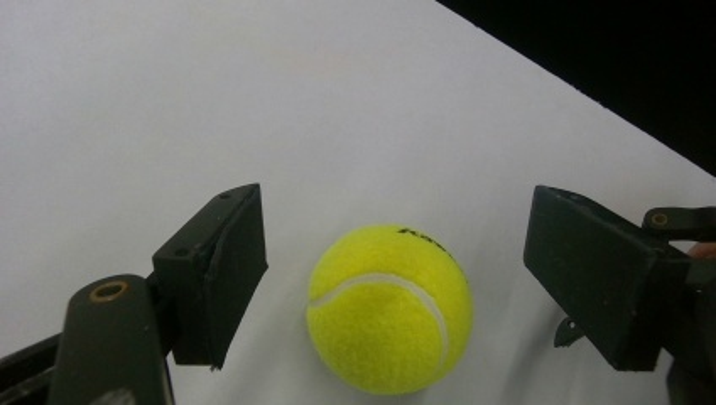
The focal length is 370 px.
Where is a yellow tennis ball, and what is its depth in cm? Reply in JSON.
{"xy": [389, 309], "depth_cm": 12.4}
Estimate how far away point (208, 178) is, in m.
0.191
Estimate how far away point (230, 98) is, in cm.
21.3
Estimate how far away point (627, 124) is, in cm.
29.5
